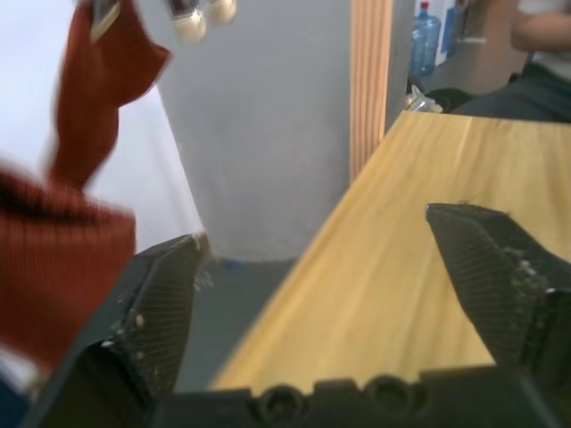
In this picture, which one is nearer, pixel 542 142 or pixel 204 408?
pixel 204 408

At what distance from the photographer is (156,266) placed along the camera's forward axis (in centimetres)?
7.9

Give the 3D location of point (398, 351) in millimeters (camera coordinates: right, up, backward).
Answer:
(79, -94, -242)

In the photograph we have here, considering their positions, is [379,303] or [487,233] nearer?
[487,233]

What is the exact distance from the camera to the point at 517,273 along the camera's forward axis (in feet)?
0.23

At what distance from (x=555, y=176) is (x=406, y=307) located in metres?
0.26

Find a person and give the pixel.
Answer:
(535, 53)

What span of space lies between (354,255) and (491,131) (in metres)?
0.29

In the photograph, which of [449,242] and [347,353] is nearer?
[449,242]

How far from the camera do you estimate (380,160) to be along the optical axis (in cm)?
45.0

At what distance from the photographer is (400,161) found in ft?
1.45

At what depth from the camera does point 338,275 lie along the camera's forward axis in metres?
0.30

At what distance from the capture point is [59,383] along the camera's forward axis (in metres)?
0.06

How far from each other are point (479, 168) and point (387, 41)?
18.2cm

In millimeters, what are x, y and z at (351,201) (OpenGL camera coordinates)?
(73, 15, -389)

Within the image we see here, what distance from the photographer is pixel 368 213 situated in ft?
1.21

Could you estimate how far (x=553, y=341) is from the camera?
0.07m

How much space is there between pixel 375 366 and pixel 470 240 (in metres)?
0.18
